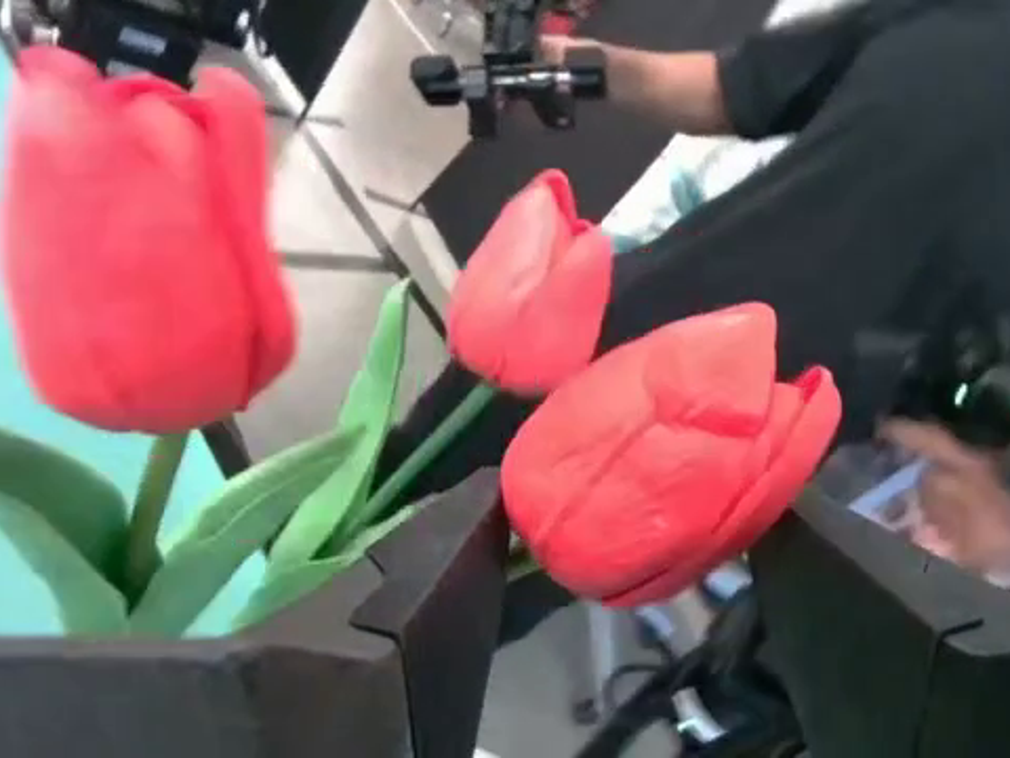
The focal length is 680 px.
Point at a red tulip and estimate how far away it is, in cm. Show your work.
Pixel: (663, 455)
Endpoints: (532, 550), (777, 382)
Span in the image = sqrt((777 - 532)^2 + (550 - 382)^2) = 297 px
Actual span ≈ 3.8 cm
Depth = focal length * actual span / span in the image = 680 * 3.8 / 297 = 8.7 cm
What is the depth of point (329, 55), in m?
2.555
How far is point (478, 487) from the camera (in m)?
0.095
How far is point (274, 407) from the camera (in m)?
1.625
